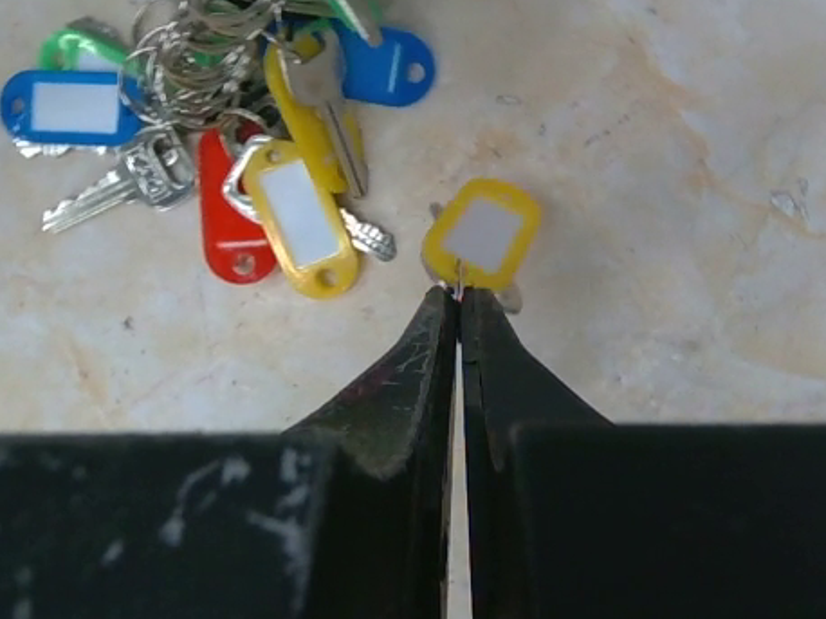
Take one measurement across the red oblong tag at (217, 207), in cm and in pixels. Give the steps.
Physical span ≈ 3.7 cm
Edge pixels: (198, 165), (251, 282)
Apparent span = sqrt((251 - 198)^2 + (282 - 165)^2) = 128 px
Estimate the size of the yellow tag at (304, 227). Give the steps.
Physical span ≈ 4.8 cm
Edge pixels: (267, 145), (335, 295)
Apparent span = sqrt((335 - 267)^2 + (295 - 145)^2) = 165 px
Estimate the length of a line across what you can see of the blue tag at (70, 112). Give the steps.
Physical span ≈ 2.1 cm
Edge pixels: (70, 143), (72, 73)
Apparent span = sqrt((72 - 70)^2 + (143 - 73)^2) = 70 px
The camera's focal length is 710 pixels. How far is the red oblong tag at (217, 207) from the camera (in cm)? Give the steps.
Distance = focal length * physical span / apparent span = 710 * 3.7 / 128 = 20.5 cm
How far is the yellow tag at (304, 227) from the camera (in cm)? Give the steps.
Distance = focal length * physical span / apparent span = 710 * 4.8 / 165 = 20.7 cm
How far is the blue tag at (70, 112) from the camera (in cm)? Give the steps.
Distance = focal length * physical span / apparent span = 710 * 2.1 / 70 = 21.3 cm
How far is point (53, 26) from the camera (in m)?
0.218
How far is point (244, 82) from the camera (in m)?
0.203
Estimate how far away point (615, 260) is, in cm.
20.8
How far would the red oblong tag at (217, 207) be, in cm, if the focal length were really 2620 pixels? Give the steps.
Distance = focal length * physical span / apparent span = 2620 * 3.7 / 128 = 75.7 cm
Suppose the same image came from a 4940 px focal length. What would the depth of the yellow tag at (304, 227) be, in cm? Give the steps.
Distance = focal length * physical span / apparent span = 4940 * 4.8 / 165 = 143.7 cm
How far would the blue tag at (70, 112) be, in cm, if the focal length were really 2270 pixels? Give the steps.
Distance = focal length * physical span / apparent span = 2270 * 2.1 / 70 = 68.1 cm
